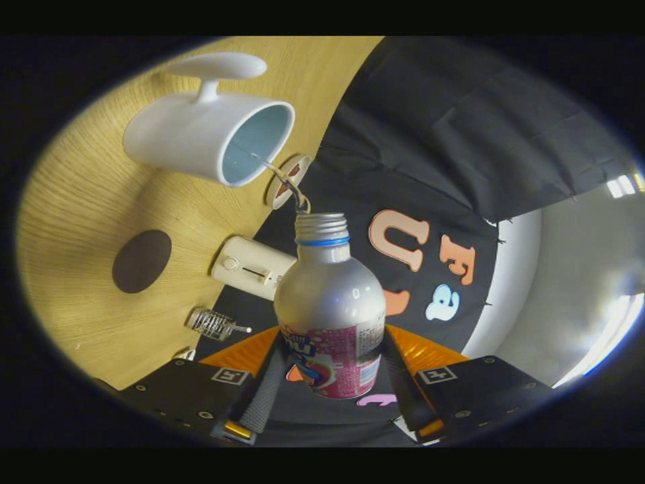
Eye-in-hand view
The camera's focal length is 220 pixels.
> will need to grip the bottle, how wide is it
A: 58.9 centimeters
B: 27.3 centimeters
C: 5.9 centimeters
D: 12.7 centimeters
C
